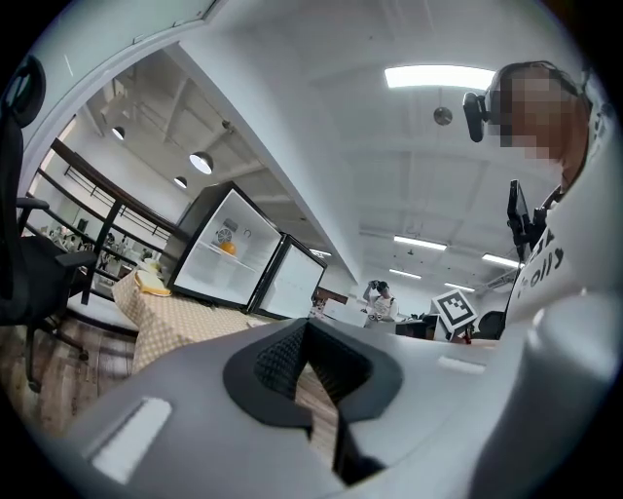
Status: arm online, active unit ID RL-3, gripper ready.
Question: Order the orange seen at (226, 249) and pixel (314, 226) by distance to the camera: which is closest?
Answer: orange seen at (226, 249)

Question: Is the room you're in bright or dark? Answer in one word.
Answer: Bright

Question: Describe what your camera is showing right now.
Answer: A fisheye view over a gripper shows a bright indoor workspace with an open mini fridge by a checkered cloth, an office chair on the left, and a person wearing head-mounted gear on the right.

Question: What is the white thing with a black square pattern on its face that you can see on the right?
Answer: It's a cube with a fiducial marker on it.

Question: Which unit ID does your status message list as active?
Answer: The active unit ID is RL-3.

